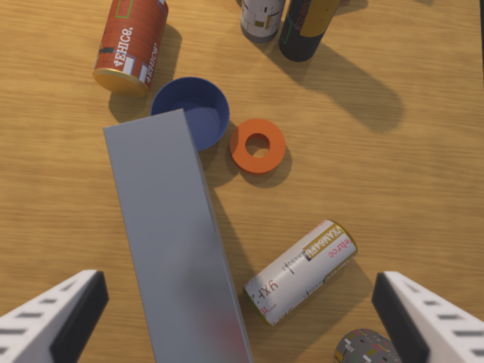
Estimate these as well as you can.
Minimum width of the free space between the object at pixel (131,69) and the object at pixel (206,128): 1.7 centimeters
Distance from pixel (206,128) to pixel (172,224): 21.5 centimeters
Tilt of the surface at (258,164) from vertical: 90°
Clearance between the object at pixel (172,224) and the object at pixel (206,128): 0.5 centimeters
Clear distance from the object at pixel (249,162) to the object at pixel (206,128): 1.2 centimeters
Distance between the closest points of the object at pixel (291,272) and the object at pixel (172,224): 0.7 centimeters
